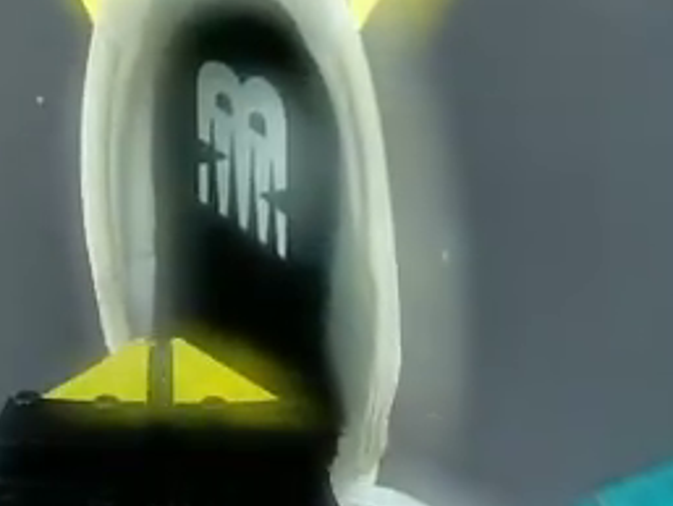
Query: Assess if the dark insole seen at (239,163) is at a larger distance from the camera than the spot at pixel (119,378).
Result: Yes.
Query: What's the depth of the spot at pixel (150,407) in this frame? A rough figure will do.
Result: I'd estimate 3 in.
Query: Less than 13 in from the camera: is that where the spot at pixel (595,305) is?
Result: Yes.
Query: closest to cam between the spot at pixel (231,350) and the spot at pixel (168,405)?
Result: The spot at pixel (168,405) is closer.
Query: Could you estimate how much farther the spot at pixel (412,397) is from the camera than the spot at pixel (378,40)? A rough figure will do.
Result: I'd say 2 in.
